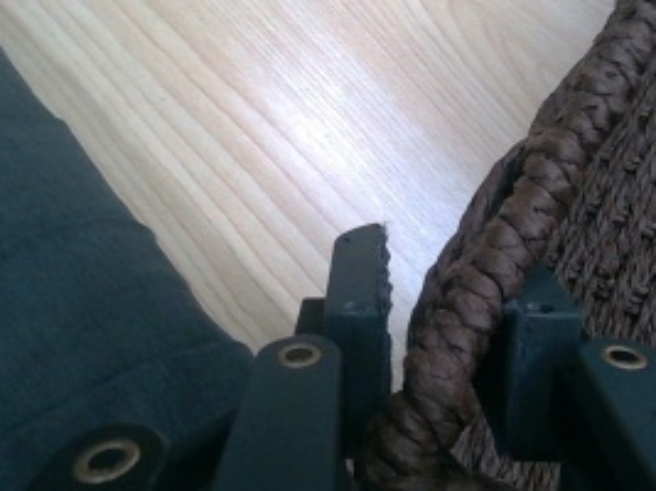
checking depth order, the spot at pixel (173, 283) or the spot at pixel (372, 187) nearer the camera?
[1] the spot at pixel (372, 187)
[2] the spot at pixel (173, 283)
[2] the spot at pixel (173, 283)
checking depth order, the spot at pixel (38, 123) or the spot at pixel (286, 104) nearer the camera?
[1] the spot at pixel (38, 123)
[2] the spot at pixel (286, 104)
[1] the spot at pixel (38, 123)
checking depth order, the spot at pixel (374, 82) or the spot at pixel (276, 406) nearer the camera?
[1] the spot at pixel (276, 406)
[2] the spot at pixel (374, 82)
[1] the spot at pixel (276, 406)
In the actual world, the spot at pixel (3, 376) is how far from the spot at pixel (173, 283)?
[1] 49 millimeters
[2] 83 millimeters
[1] 49 millimeters
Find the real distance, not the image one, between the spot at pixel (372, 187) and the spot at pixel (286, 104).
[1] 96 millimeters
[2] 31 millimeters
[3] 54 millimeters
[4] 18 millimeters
[3] 54 millimeters
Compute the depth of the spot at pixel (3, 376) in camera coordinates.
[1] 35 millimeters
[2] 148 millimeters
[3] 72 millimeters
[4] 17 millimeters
[2] 148 millimeters
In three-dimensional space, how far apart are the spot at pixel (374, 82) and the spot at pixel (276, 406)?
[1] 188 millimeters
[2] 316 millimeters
[1] 188 millimeters
